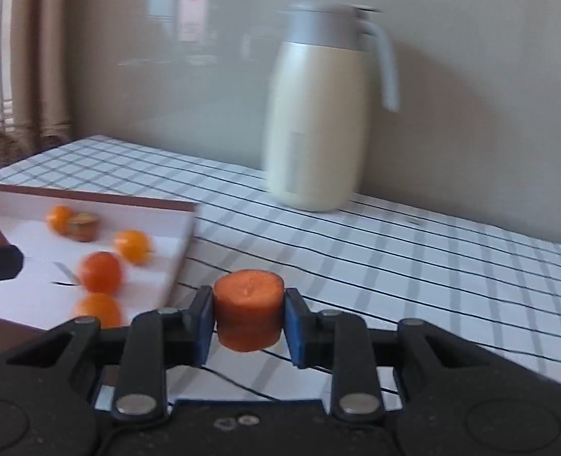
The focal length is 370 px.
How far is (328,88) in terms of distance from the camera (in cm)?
43.8

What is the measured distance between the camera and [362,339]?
0.282ft

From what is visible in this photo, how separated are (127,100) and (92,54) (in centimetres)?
14.9

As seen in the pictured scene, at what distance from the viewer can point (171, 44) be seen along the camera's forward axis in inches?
24.56

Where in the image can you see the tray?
[177,252]

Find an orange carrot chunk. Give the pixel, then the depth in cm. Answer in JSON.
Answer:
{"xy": [248, 310], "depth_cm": 13.0}

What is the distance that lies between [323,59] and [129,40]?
0.453 m

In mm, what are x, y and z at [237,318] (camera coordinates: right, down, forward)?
(-15, 32, 130)

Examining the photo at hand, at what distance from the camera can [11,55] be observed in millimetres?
589

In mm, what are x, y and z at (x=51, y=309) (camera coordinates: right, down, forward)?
(-199, 75, 286)

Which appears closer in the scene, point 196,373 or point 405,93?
point 196,373

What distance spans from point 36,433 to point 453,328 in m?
0.353

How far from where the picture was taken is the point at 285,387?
0.849 ft

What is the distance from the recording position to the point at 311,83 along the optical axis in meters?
0.440

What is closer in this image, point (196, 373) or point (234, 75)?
point (196, 373)

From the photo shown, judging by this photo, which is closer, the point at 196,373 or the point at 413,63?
the point at 196,373

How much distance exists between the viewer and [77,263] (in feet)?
1.137

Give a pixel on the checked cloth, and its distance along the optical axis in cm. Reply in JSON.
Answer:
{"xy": [462, 267], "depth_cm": 42.0}

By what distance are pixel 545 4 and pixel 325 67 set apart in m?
0.362

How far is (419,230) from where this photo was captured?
49.6 cm
